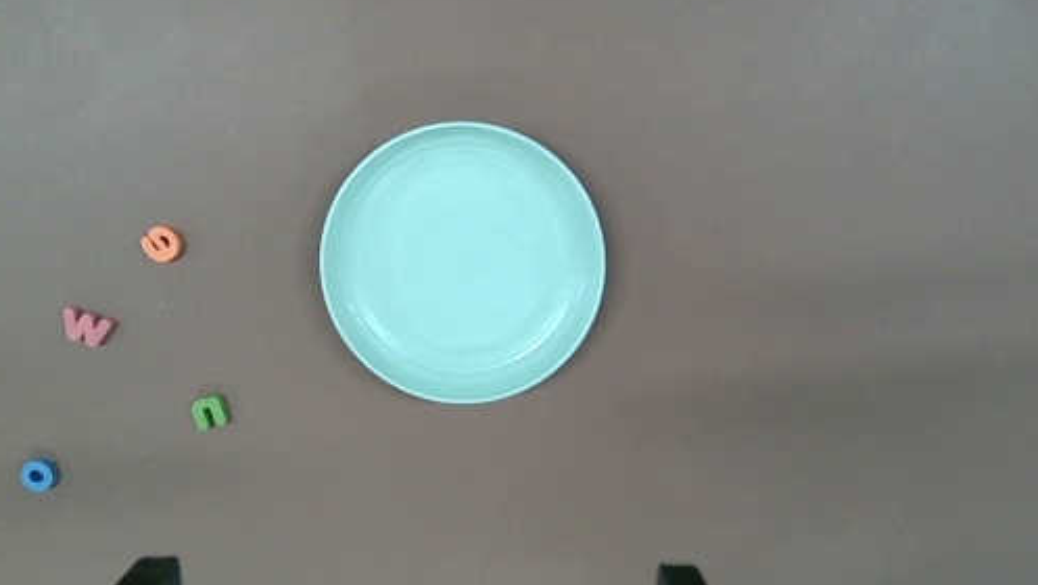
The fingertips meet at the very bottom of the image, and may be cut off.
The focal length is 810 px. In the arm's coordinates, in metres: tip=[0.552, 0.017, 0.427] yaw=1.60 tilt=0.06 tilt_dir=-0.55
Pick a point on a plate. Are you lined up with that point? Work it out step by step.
Plate: pixel (462, 241)
Spot straight below the gripper: (478, 271)
Error right in the picture ≈ -0.011 m
Error up in the picture ≈ 0.022 m
Picture right, in the arm's axes = (cos(yaw), sin(yaw)) = (cos(1.60), sin(1.60)) = (-0.029, 1.000)
Picture up, in the arm's axes = (-sin(yaw), cos(yaw)) = (-1.000, -0.029)
Move = error right * picture right + error up * picture up = -0.011 * (-0.029, 1.000) + 0.022 * (-1.000, -0.029) = (-0.022, -0.012) m
New position = tip + move = (0.552, 0.017) + (-0.022, -0.012) = (0.530, 0.005) m
Distance to move = sqrt((-0.022)^2 + (-0.012)^2) = 0.025 m
Lined up (within 0.02 m)? 0.025 >= 0.02, so no
